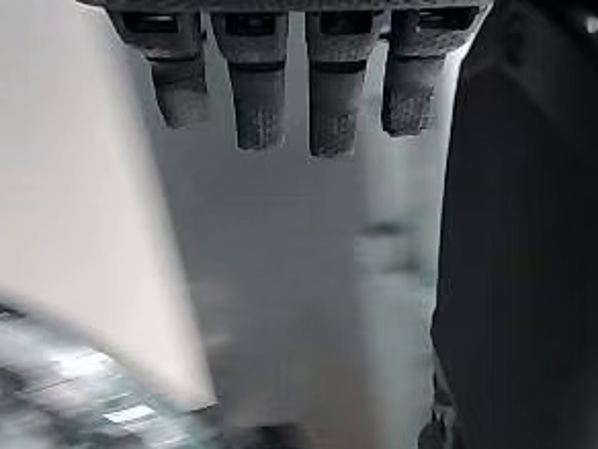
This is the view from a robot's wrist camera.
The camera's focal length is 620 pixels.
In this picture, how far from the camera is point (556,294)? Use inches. 2.2
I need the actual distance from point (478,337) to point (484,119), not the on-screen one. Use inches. 1.0
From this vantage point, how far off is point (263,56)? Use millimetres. 160
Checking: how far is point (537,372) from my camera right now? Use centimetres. 6.0
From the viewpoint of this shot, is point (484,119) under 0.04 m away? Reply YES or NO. NO
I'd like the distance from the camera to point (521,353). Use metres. 0.062
